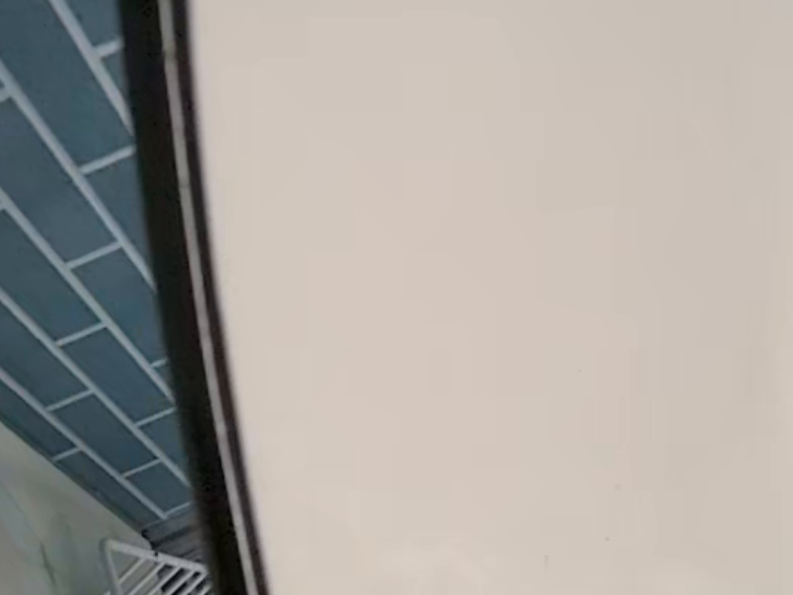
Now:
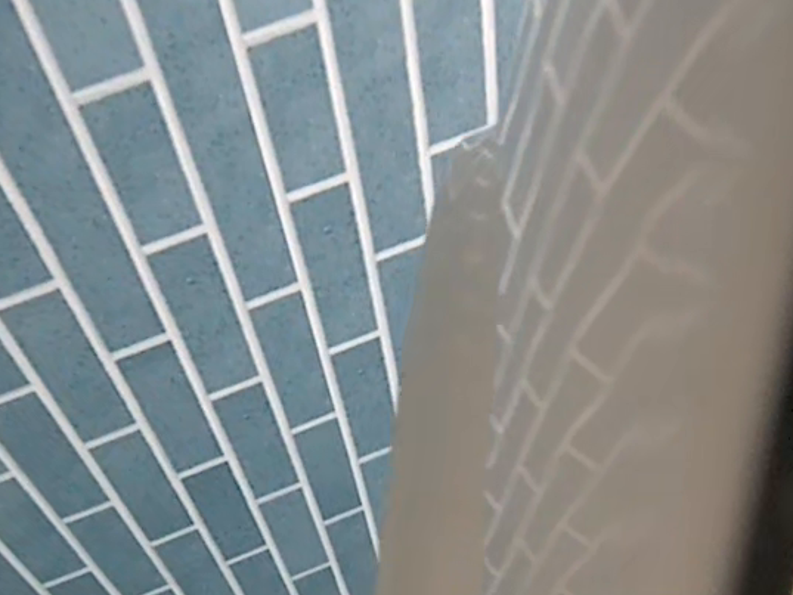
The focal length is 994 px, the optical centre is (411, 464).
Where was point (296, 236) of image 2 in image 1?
out of view
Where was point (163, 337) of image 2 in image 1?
hidden
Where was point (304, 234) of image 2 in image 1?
out of view
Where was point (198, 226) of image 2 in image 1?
out of view
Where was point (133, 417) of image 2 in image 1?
hidden
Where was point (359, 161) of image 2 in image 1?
out of view
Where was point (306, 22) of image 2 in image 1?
out of view
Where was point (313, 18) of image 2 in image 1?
out of view
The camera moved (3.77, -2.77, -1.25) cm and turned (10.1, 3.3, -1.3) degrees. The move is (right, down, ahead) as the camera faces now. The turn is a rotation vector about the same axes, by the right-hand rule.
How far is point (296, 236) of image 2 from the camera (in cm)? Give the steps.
Same point in image 1: out of view, so can't triangulate
Depth by eye ≈ 55.8 cm
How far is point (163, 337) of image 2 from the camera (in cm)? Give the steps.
Same point in image 1: hidden, so can't triangulate
Depth by eye ≈ 57.8 cm
